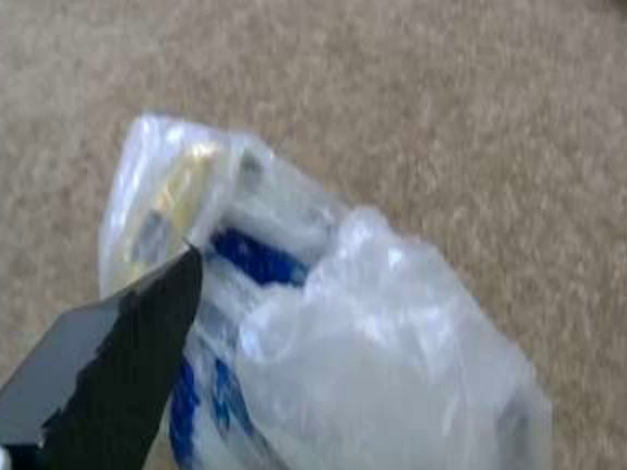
At what distance from the camera does the surface at (482,242) appear? Say it as you would aloud.
Answer:
one hundred ninety-six millimetres
How much distance separates the camera from the surface at (218,423)? Say it as you would aloud.
Answer:
one hundred thirty-four millimetres
I need the actual distance from the surface at (275,328) to the surface at (44,245), not the on-screen one. Say it as you would aloud.
Answer:
one hundred forty-eight millimetres
From the camera, how far is the surface at (44,245)? Say it as you would aloud.
Answer:
two hundred thirty millimetres
